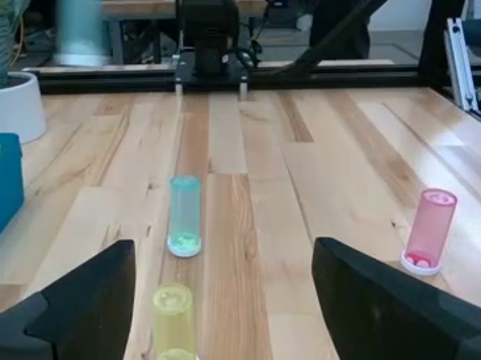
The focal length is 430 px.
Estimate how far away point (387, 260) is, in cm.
33.9
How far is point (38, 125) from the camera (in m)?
0.579
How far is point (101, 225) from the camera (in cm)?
39.2
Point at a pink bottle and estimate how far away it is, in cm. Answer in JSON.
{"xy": [436, 210], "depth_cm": 29.9}
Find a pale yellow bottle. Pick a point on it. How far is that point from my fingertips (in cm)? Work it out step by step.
Where the fingertips would meet: pixel (229, 259), depth ≈ 11.0 cm
Pale yellow bottle: pixel (174, 322), depth ≈ 22.0 cm
Forward = object depth − fingertip depth = 22.0 − 11.0 = 11.0 cm
Right of the fingertips ≈ -1.8 cm
Down from the fingertips ≈ 5.2 cm
Total distance = √(forward² + right² + down²) = √(11.0² + (-1.8)² + 5.2²) = 12.3 cm
